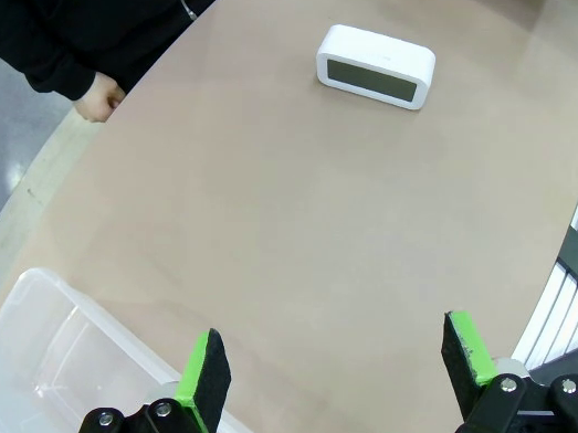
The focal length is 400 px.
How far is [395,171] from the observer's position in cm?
45.4

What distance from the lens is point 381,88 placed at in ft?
1.491

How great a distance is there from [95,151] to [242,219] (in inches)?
9.42

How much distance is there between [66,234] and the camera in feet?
1.569

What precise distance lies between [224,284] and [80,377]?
0.229 metres

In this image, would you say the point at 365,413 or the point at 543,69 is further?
the point at 543,69

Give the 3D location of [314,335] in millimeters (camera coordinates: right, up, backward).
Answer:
(26, -127, -415)

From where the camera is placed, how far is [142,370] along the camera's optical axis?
42.4 cm

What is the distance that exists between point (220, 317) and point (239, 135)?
0.724 feet

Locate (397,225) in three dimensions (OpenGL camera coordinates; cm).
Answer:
(12.1, -1.1, -43.7)

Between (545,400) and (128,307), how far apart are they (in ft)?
1.470

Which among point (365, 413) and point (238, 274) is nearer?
point (365, 413)

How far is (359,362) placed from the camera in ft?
1.318

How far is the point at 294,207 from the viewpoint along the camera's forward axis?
45.6 centimetres

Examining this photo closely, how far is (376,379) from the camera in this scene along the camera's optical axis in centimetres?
39.5

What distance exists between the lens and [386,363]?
1.307 feet

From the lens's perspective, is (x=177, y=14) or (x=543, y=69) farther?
(x=177, y=14)
